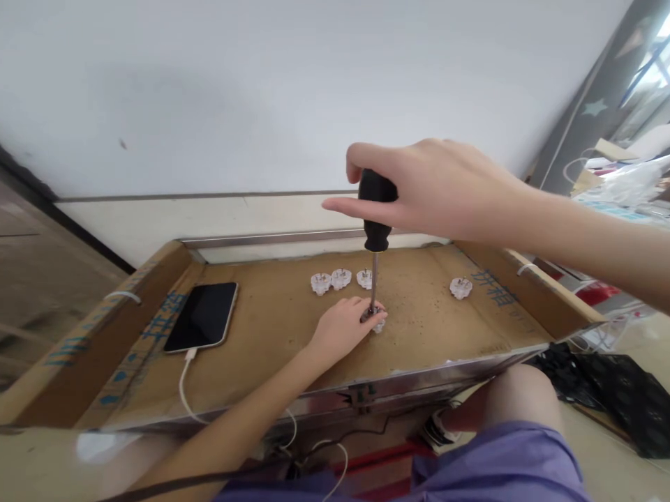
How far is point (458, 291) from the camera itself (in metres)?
0.388

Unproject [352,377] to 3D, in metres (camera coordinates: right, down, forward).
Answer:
(0.025, 0.223, 0.295)

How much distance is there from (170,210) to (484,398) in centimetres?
82.6

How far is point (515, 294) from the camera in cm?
35.4

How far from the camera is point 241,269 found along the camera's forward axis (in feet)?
1.691

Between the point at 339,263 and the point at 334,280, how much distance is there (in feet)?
0.263

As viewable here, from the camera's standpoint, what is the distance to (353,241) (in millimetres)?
566

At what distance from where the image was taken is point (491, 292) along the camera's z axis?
0.382 meters

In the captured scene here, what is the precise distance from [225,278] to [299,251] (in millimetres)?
164

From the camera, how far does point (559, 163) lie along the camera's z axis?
0.339 meters

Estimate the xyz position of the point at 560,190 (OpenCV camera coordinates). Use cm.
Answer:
(44.1, -16.1, 36.1)

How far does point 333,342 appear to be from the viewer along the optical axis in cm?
28.7

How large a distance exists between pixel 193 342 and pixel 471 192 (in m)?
0.575

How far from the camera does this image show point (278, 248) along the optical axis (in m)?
0.567

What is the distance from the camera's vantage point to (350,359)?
12.34 inches

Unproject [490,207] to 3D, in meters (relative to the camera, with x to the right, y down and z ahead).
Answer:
(0.077, -0.029, 0.098)
